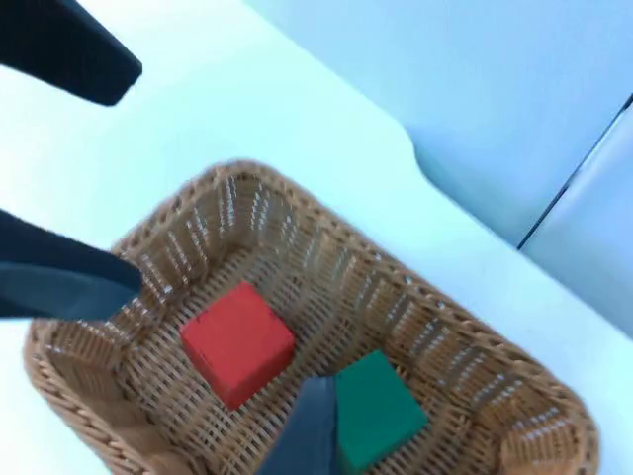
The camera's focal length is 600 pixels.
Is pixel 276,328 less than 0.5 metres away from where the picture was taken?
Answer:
Yes.
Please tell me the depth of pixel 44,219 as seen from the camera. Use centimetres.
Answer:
44.9
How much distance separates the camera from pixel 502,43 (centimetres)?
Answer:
39.2
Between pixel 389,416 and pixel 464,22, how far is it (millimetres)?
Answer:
260
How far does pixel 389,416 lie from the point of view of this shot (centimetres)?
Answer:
33.5
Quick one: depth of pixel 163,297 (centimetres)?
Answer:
40.5
